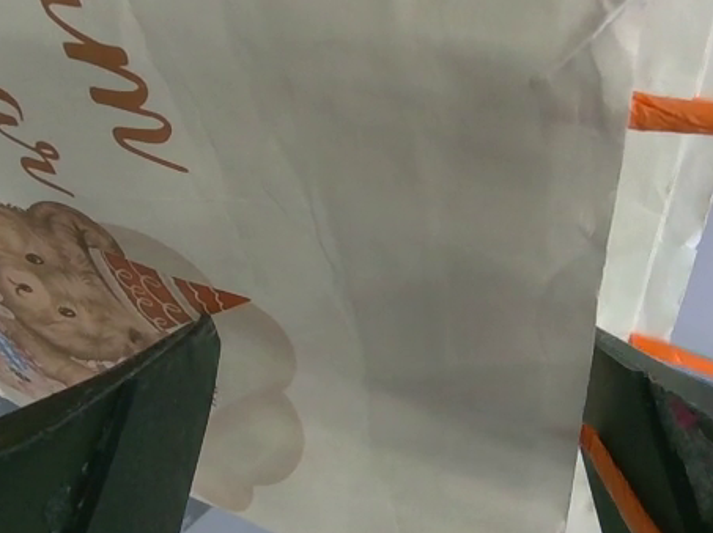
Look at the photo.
Comparing the spot at x=258, y=106 with the spot at x=556, y=43, the nearer to the camera is the spot at x=556, y=43.
Comparing the spot at x=551, y=191 with the spot at x=403, y=359, the nearer to the camera is the spot at x=551, y=191.
Comparing the spot at x=74, y=458 with the spot at x=287, y=192, the nearer to the camera is the spot at x=74, y=458.
The paper bag at x=416, y=154 is at a depth of 0.102 m.
